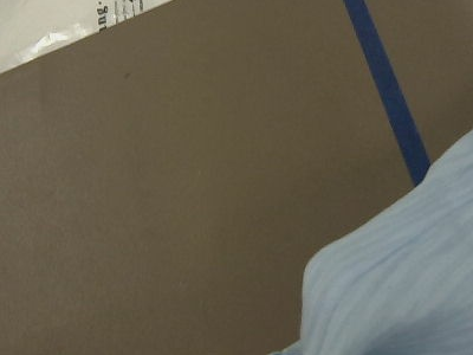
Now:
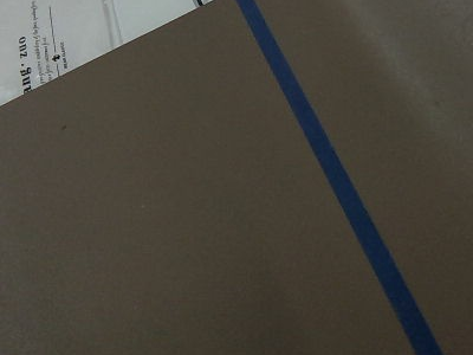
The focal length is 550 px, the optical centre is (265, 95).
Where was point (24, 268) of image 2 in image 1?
[74, 217]
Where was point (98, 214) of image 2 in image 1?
[152, 172]
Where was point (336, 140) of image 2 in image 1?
[422, 120]
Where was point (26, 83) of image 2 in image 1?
[102, 22]
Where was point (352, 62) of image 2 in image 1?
[452, 30]
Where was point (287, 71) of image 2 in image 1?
[373, 34]
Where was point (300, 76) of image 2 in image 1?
[388, 41]
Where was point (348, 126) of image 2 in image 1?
[438, 105]
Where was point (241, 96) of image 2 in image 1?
[317, 58]
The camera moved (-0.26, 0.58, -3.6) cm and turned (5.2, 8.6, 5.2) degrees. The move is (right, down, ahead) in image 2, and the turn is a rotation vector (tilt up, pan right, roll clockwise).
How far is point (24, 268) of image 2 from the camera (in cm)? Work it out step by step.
In image 1: (74, 217)
Lens distortion: small
Corrected for the turn = (74, 217) rotated by (-5.2, -8.6, -5.2) degrees = (-15, 303)
Shift in x = -15 - 24 = -39 px
Pixels from centre = -15 - 265 = -280 px
Depth = (focal length * move right - pixels from centre * move ahead) / shift = (550 * (-0.26) - (-280) * (-3.6)) / (-39) = (-143 - 1008) / (-39) = -1151 / (-39) = 29.5 cm
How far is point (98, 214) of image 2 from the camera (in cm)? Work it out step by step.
In image 1: (152, 172)
Lens distortion: small
Corrected for the turn = (152, 172) rotated by (-5.2, -8.6, -5.2) degrees = (70, 243)
Shift in y = 243 - 214 = 29 px
Pixels from centre = 243 - 95 = 148 px
Depth = (focal length * move down - pixels from centre * move ahead) / shift = (550 * 0.58 - 148 * (-3.6)) / 29 = (319 - (-532.8)) / 29 = 851.8 / 29 = 29.4 cm
